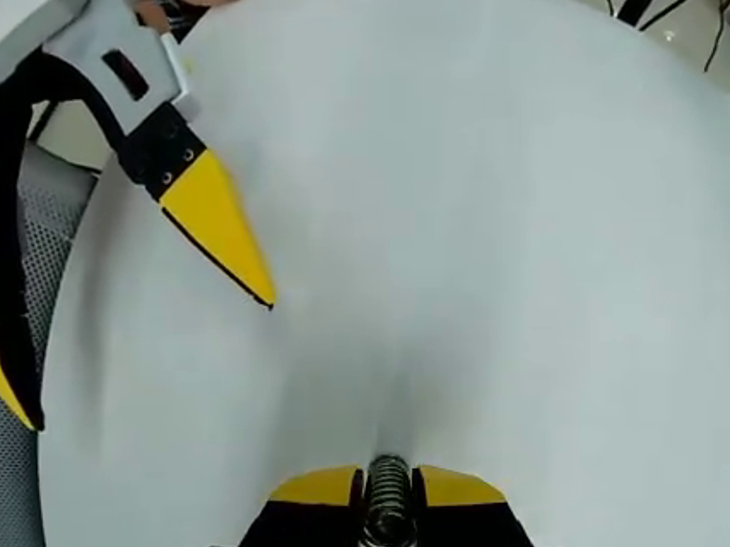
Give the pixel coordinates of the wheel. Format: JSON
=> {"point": null}
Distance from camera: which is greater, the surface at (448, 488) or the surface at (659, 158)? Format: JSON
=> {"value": "surface at (659, 158)"}
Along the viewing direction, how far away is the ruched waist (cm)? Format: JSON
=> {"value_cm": null}
